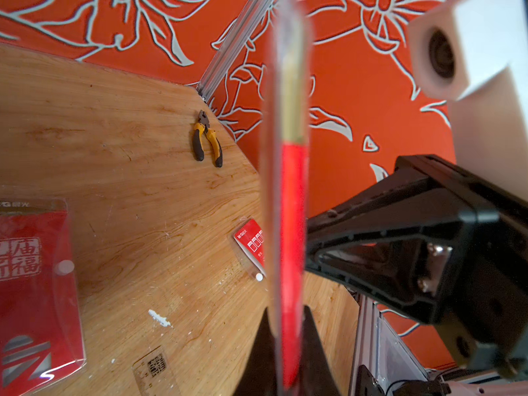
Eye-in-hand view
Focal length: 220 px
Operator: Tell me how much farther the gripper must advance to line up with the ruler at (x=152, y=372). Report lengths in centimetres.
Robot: It's 6 centimetres.
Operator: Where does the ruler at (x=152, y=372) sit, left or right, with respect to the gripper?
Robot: left
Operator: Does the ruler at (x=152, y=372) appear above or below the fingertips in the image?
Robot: The ruler at (x=152, y=372) appears below the fingertips in the image.
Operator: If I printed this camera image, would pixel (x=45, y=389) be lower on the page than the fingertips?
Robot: Yes.
